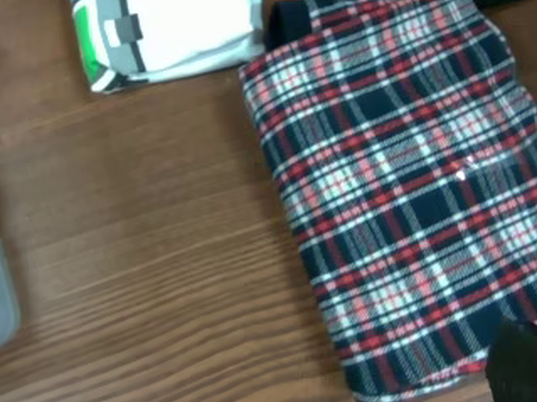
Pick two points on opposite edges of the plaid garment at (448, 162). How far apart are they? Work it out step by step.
Actual size: about 16.5 cm
Edges: (290, 224), (535, 129)
Size in the image = sqrt((535 - 290)^2 + (224 - 129)^2) = 263 px
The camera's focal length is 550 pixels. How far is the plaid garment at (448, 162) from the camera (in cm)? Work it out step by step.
Depth = focal length * actual size / size in the image = 550 * 16.5 / 263 = 34.5 cm
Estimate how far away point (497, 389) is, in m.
0.094
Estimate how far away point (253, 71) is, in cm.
35.9
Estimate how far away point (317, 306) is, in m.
0.358
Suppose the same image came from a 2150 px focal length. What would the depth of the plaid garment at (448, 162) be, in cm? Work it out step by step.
Depth = focal length * actual size / size in the image = 2150 * 16.5 / 263 = 134.9 cm
